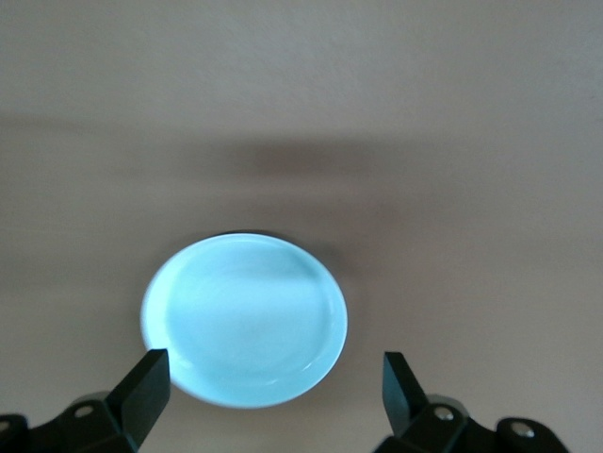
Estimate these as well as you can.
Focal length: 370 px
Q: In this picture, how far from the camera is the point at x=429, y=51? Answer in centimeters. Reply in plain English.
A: I'd say 28.1 centimetres.
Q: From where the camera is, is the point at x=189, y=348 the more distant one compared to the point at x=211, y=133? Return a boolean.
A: True
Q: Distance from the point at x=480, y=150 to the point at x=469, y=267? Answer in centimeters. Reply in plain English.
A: 10.8 centimetres
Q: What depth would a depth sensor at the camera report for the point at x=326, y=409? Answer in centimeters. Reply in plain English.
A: The camera is 38.8 centimetres from the point at x=326, y=409.
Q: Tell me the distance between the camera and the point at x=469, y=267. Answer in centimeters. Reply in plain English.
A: I'd estimate 34.0 centimetres.
